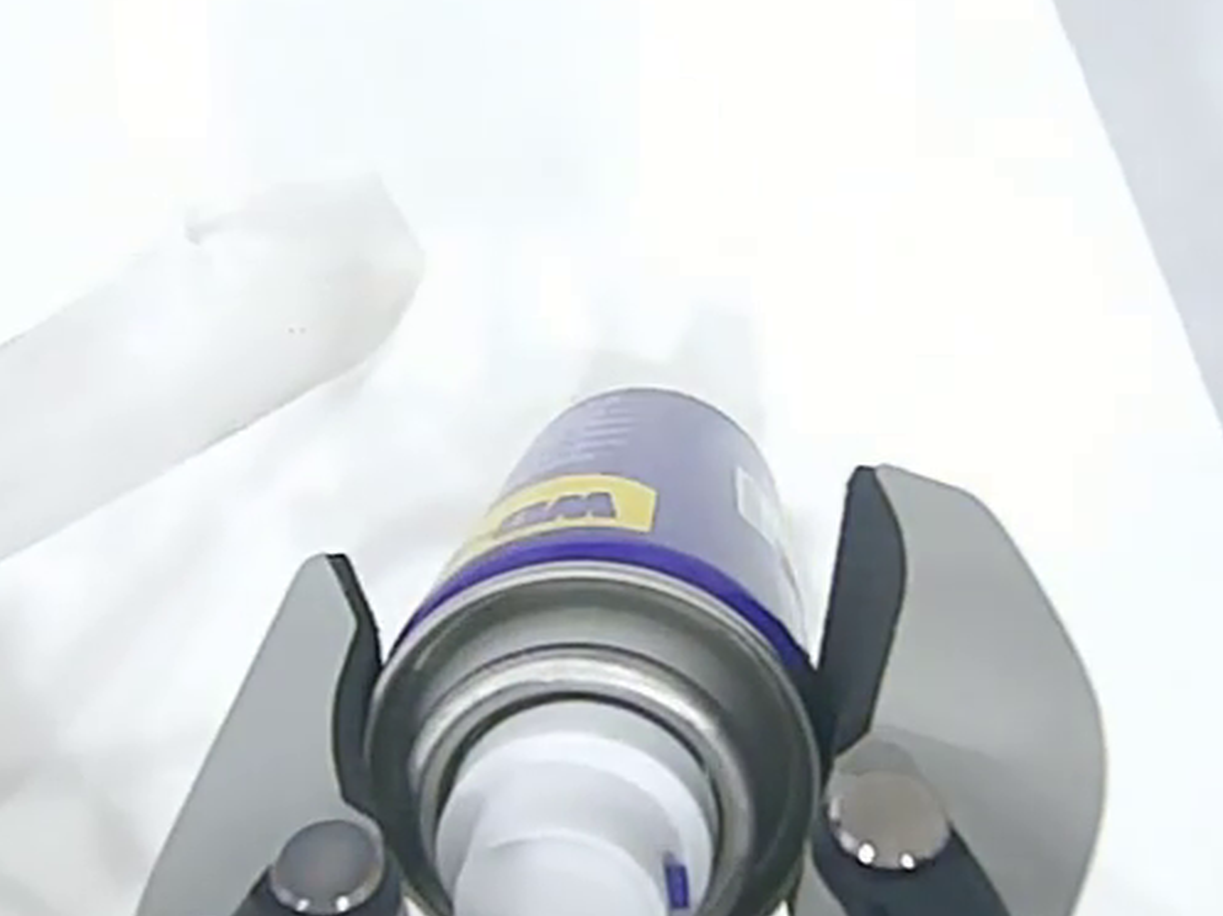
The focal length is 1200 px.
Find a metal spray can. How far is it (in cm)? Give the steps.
Pixel: (596, 752)
Edges: (366, 726), (810, 680)
Span in the image = √((810 - 366)² + (726 - 680)²) = 446 px
Actual span ≈ 3.8 cm
Depth = focal length · actual span / span in the image = 1200 · 3.8 / 446 = 10.2 cm
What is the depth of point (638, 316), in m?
0.211
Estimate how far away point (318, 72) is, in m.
0.206
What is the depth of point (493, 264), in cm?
21.1
